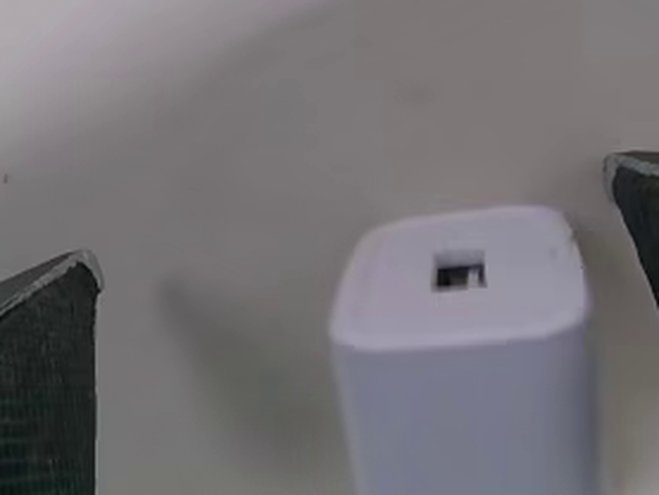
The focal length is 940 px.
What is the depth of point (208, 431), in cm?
11.8
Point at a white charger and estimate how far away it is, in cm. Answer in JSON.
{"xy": [460, 317], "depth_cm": 8.3}
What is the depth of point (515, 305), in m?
0.083
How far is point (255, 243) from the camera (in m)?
0.113
